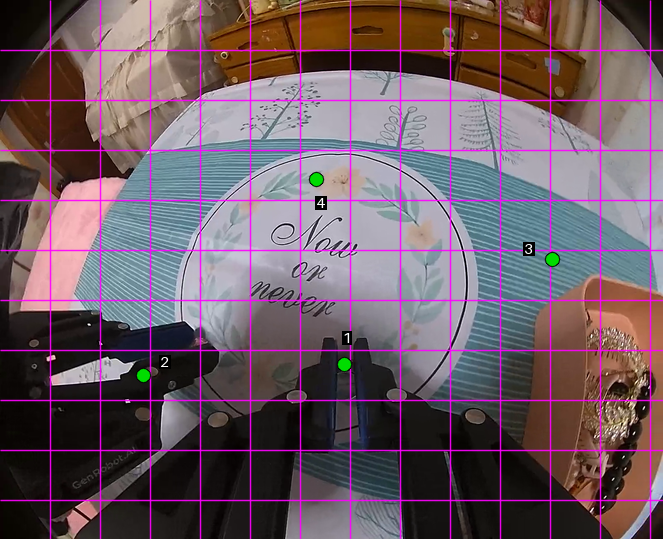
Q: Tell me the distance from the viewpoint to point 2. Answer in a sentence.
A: That's 8.0 cm.
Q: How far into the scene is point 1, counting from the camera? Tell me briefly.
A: Close to 12.3 cm.
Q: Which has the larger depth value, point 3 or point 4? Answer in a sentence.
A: Point 4 lies farther out.
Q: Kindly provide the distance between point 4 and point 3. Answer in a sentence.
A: It's about 17.8 cm.
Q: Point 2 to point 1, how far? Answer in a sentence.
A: My estimate is 9.8 cm.
